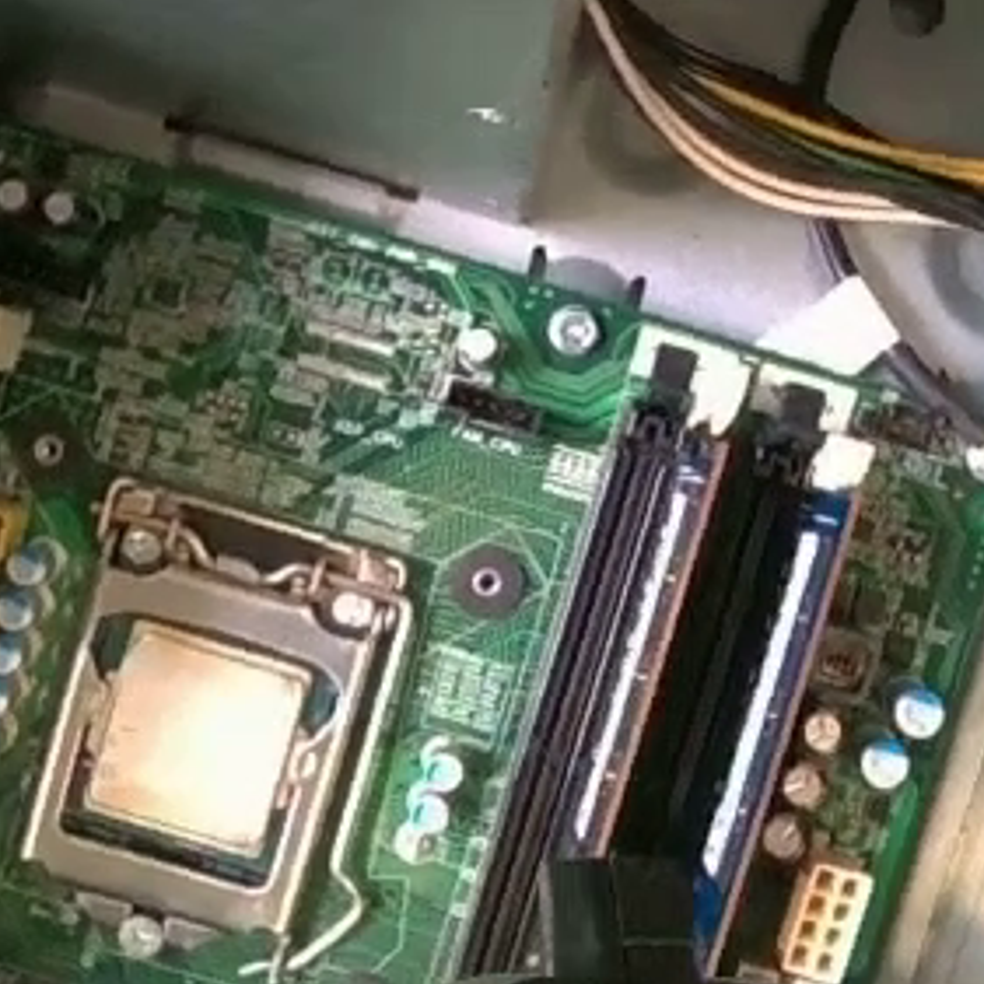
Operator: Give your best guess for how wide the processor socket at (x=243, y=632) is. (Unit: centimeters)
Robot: 4.8
